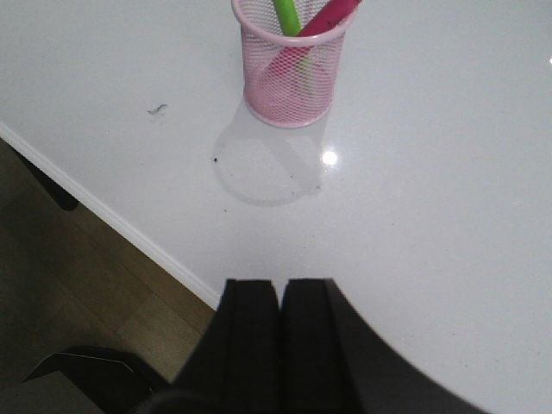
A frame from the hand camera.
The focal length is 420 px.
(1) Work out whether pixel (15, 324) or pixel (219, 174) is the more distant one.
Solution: Pixel (15, 324)
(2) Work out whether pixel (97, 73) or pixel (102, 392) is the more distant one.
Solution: Pixel (102, 392)
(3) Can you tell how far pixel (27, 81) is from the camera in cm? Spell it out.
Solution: Thirty-nine centimetres
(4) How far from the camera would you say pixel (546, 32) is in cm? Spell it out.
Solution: Forty-three centimetres
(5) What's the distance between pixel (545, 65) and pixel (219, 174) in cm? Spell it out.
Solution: Thirty-three centimetres
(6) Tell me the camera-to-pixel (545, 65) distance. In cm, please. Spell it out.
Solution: Forty-one centimetres
